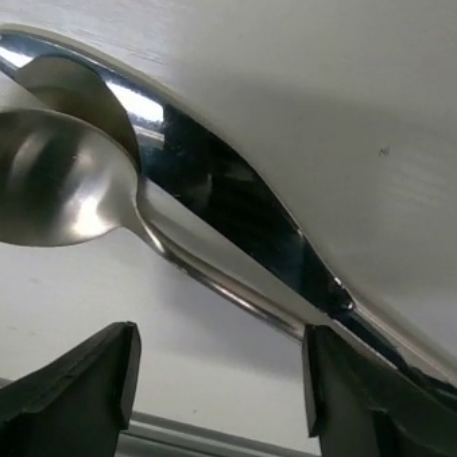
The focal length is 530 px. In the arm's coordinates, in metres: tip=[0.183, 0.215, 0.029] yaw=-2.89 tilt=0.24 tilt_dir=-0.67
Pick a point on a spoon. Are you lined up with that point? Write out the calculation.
Spoon: pixel (26, 185)
Where the gripper would land: (230, 292)
Offset right in the image ≈ -0.049 m
Offset up in the image ≈ 0.042 m
Image right, in the arm's axes = (cos(yaw), sin(yaw)) = (cos(-2.89), sin(-2.89)) = (-0.969, -0.249)
Image up, in the arm's axes = (-sin(yaw), cos(yaw)) = (0.249, -0.969)
Move = offset right · image right + offset up · image up = -0.049 · (-0.969, -0.249) + 0.042 · (0.249, -0.969) = (0.058, -0.028) m
Target = tip + move = (0.183, 0.215) + (0.058, -0.028) = (0.241, 0.187) m
Length of the move = √(0.058² + (-0.028)²) = 0.064 m
Lined up (within 0.02 m)? 0.064 ≥ 0.02, so no
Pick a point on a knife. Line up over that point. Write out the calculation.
Knife: pixel (228, 198)
Where the gripper would land: (230, 292)
Offset right in the image ≈ 0.000 m
Offset up in the image ≈ 0.034 m
Image right, in the arm's axes = (cos(yaw), sin(yaw)) = (cos(-2.89), sin(-2.89)) = (-0.969, -0.249)
Image up, in the arm's axes = (-sin(yaw), cos(yaw)) = (0.249, -0.969)
Move = offset right · image right + offset up · image up = 0.000 · (-0.969, -0.249) + 0.034 · (0.249, -0.969) = (0.008, -0.033) m
Target = tip + move = (0.183, 0.215) + (0.008, -0.033) = (0.191, 0.182) m
Length of the move = √(0.008² + (-0.033)²) = 0.034 m
Already lined up (within 0.02 m)? 0.034 ≥ 0.02, so no
